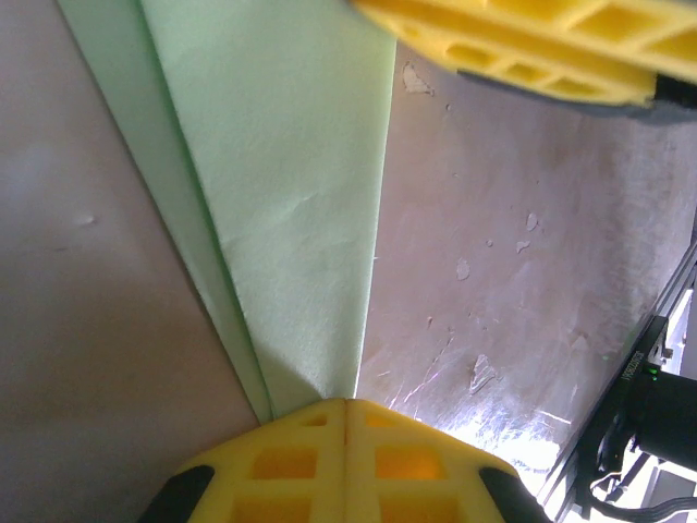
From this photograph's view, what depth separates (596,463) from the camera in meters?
0.263

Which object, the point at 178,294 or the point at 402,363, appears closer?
the point at 178,294

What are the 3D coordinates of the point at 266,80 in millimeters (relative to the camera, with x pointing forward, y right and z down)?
(70, -12, -30)

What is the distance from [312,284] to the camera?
0.276ft

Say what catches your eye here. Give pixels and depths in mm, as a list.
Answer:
- paper (293, 163): 76 mm

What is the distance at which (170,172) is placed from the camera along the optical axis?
62 millimetres

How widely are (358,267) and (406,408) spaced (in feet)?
0.155

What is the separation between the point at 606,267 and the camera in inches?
9.29

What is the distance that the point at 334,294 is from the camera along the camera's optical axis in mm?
89

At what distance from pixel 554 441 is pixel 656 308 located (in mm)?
237

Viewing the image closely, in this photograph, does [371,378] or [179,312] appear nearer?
[179,312]

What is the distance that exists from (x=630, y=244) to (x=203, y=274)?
0.285 meters

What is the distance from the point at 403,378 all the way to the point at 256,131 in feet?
0.241

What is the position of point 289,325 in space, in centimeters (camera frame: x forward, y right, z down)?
(8.2, -1.0, 1.1)

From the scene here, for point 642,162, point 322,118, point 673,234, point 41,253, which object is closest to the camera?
point 41,253

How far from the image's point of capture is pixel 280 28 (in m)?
0.070

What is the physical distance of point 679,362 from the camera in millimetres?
555

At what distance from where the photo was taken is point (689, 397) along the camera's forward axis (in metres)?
0.295
